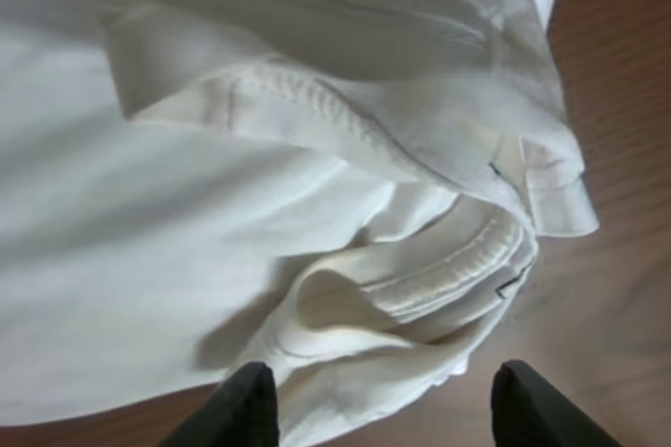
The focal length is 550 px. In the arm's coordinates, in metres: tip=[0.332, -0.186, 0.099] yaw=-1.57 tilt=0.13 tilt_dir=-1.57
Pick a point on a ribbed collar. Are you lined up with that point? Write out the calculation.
Ribbed collar: pixel (434, 272)
Going straight down, the gripper lands at: (350, 210)
Offset right in the picture ~ 0.024 m
Offset up in the picture ~ -0.018 m
Picture right, in the arm's axes = (cos(yaw), sin(yaw)) = (cos(-1.57), sin(-1.57)) = (0.001, -1.000)
Picture up, in the arm's axes = (-sin(yaw), cos(yaw)) = (1.000, 0.001)
Move = offset right * picture right + offset up * picture up = 0.024 * (0.001, -1.000) + (-0.018) * (1.000, 0.001) = (-0.018, -0.024) m
Goal = tip + move = (0.332, -0.186) + (-0.018, -0.024) = (0.314, -0.210) m
Distance to move = sqrt((-0.018)**2 + (-0.024)**2) = 0.030 m
Lined up (within 0.02 m)? 0.030 >= 0.02, so no
